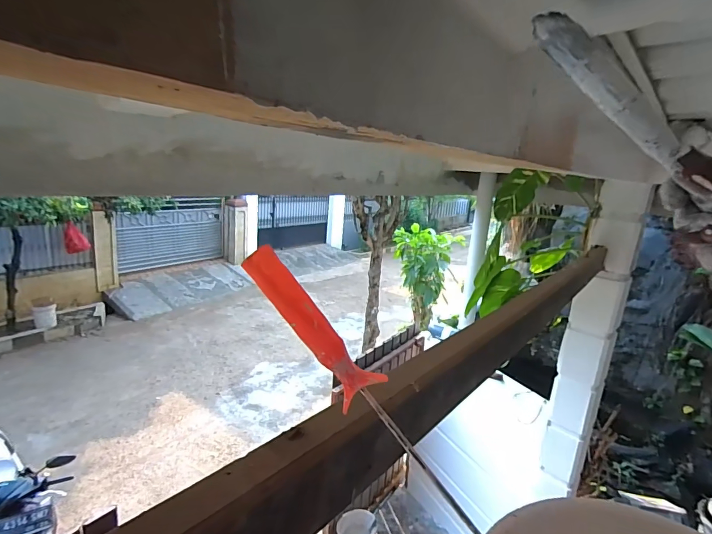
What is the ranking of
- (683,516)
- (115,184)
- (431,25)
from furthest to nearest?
(683,516) → (115,184) → (431,25)

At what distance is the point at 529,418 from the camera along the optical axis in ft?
6.969

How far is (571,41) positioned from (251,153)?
1360mm

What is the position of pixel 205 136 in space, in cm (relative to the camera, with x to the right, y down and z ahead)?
(-49.8, -43.1, 131.2)

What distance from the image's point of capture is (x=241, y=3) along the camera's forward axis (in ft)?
0.621

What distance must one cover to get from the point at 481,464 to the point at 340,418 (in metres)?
2.467

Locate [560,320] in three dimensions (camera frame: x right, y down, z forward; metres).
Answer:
(1.127, 0.295, 2.185)

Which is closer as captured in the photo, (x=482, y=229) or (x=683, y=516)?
(x=683, y=516)

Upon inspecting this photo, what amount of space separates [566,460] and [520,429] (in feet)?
0.838

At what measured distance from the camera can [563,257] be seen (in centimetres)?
236.9

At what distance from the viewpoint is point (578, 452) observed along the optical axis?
2015 mm

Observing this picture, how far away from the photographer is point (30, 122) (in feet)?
3.365

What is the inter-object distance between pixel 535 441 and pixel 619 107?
2.292 meters

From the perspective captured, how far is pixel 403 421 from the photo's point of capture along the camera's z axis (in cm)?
53.3

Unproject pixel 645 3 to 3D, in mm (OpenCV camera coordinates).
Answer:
(689, -627, 941)

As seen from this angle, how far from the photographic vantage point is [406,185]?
2.171 metres

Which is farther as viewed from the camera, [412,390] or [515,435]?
[515,435]

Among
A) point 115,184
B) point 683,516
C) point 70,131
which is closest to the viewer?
point 70,131

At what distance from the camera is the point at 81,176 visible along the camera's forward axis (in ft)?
3.894

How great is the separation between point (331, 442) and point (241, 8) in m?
0.400

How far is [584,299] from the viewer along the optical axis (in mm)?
1935

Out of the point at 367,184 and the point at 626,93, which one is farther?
the point at 367,184

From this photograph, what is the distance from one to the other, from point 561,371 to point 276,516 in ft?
6.721
